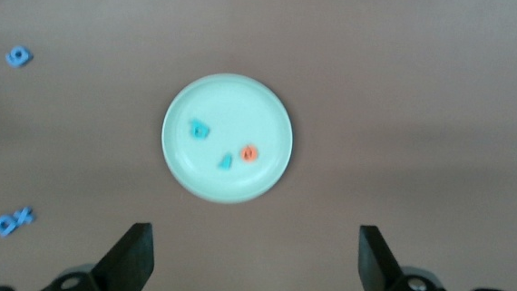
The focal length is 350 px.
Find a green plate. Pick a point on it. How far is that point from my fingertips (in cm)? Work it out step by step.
Where the fingertips would meet: pixel (259, 233), depth ~ 16.4 cm
Green plate: pixel (227, 133), depth ~ 55.5 cm
Forward = object depth - fingertip depth = 55.5 - 16.4 = 39.1 cm
Right of the fingertips ~ -7.7 cm
Down from the fingertips ~ -1.5 cm
Distance = sqrt(forward**2 + right**2 + down**2) = sqrt(39.1**2 + (-7.7)**2 + (-1.5)**2) = 39.9 cm
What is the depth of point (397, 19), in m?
0.530
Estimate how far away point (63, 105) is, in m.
0.553
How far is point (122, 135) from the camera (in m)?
0.561
